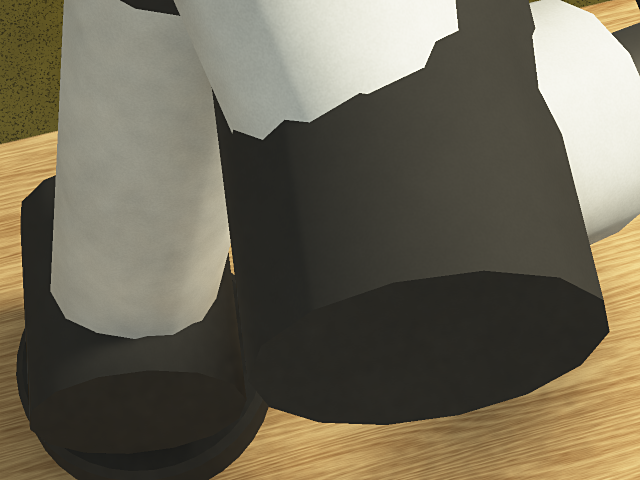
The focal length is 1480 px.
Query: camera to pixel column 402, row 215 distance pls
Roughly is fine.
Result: 39 centimeters
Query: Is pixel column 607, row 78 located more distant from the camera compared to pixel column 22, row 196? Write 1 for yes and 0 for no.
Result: 0
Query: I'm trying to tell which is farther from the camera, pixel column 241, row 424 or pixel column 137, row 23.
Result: pixel column 241, row 424
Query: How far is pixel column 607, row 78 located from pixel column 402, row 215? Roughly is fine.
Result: 9 centimeters
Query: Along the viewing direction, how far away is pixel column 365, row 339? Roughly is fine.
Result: 41 centimeters
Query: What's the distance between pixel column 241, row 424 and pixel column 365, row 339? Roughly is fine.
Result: 38 centimeters
